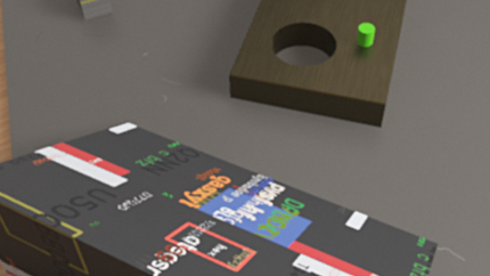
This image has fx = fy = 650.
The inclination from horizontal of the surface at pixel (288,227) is 36 deg.
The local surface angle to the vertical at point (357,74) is 90 deg.
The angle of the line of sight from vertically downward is 40 deg.
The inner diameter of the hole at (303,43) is 33 mm.
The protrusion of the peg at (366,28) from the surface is 9 mm.
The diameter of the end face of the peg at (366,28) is 8 mm.
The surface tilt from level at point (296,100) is 90 deg.
